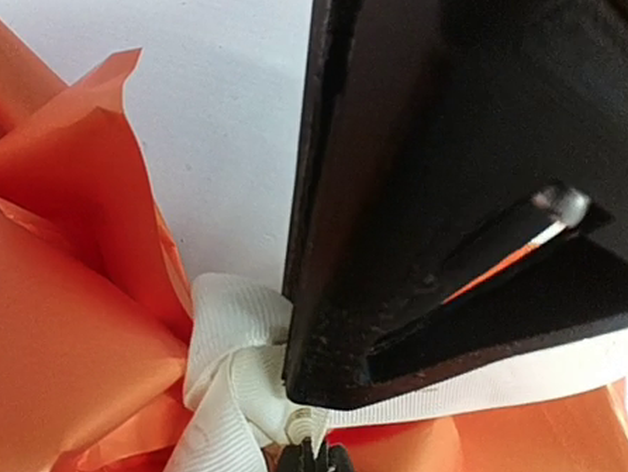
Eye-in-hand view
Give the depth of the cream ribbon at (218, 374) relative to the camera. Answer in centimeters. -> Maybe 7.7 cm.
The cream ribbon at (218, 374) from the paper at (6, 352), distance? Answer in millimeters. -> 38 mm or so.
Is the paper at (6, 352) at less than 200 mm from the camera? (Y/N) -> Y.
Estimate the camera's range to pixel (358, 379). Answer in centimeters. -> It's roughly 7.3 cm from the lens.
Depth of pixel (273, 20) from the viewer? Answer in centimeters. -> The depth is 17.8 cm.
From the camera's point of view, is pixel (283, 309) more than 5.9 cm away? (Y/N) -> Y.
